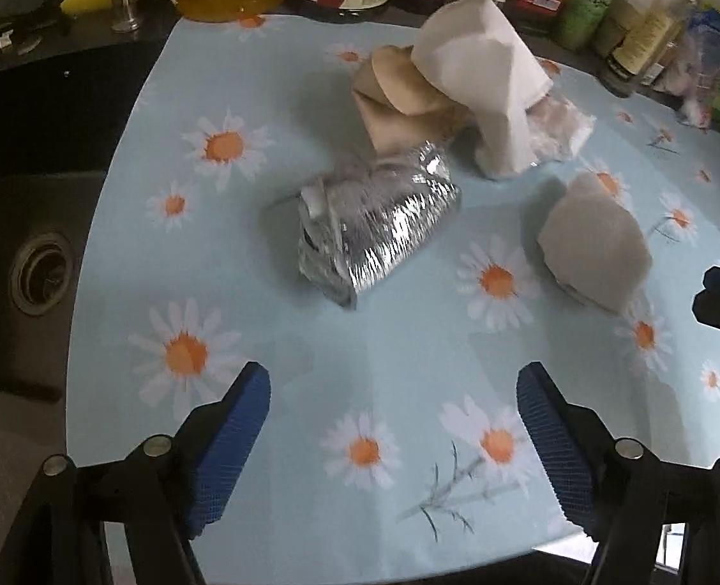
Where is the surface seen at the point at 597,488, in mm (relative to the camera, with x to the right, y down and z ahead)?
(48, 42, 63)

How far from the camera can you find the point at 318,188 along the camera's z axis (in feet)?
0.577

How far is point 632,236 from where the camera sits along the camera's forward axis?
0.205 m

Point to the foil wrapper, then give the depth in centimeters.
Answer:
(371,230), 17.2 centimeters

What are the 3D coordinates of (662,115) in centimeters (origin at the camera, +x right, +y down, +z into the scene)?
(38.3, -22.2, 35.6)

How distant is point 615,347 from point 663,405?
69 millimetres

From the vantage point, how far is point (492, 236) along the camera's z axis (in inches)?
9.62

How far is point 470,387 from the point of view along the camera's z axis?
0.209m

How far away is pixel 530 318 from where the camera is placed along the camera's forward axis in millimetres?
229

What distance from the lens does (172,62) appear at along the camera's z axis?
25.6 centimetres

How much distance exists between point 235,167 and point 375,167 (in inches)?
3.94

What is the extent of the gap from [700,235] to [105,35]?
63.4 centimetres

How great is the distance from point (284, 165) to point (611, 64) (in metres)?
0.378

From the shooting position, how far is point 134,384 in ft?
0.595

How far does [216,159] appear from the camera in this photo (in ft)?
0.764

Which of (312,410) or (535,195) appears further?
(535,195)

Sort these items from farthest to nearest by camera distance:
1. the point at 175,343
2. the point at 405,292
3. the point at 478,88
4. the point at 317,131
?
the point at 317,131 → the point at 405,292 → the point at 175,343 → the point at 478,88

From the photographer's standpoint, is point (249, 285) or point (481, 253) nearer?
point (249, 285)
